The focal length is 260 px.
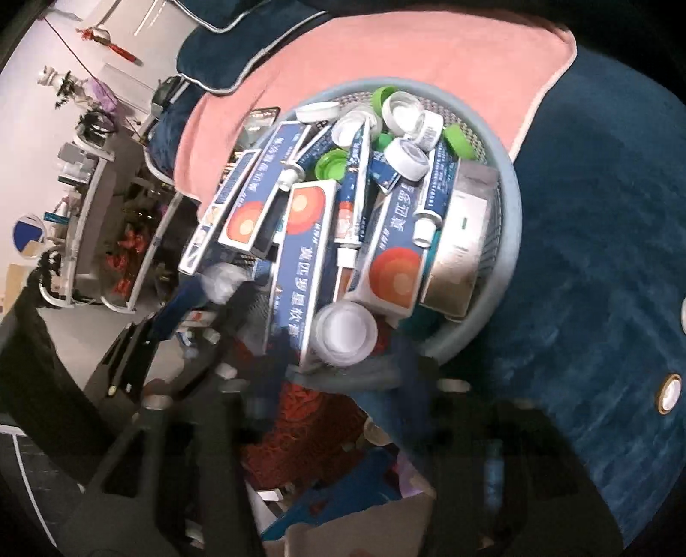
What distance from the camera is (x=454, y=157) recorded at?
0.152 m

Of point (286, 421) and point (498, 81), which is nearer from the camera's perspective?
point (498, 81)

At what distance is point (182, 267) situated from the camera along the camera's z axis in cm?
19.5

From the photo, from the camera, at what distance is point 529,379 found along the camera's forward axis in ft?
0.511

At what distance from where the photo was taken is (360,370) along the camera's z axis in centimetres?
15.1

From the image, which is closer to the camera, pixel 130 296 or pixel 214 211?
pixel 214 211

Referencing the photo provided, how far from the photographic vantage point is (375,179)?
160 millimetres

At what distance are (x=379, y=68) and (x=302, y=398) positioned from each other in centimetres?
87.0

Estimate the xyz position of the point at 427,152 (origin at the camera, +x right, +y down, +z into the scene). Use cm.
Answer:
(5.9, -8.1, 15.5)

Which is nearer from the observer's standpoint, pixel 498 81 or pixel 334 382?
pixel 334 382

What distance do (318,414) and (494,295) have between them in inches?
30.87

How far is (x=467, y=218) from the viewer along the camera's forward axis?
13.2 centimetres

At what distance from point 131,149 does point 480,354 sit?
974mm

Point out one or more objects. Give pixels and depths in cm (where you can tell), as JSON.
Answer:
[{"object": "silver box", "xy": [462, 240], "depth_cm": 13.2}, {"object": "round blue-grey basket", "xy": [509, 180], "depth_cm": 12.5}, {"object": "white shelf rack", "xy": [99, 223]}, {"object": "pink towel", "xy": [428, 52]}]

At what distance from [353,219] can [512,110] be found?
0.215 metres

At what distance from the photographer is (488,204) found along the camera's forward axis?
0.129 meters

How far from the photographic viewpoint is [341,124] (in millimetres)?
192

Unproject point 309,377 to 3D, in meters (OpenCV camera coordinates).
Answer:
(-0.020, 0.069, 0.166)
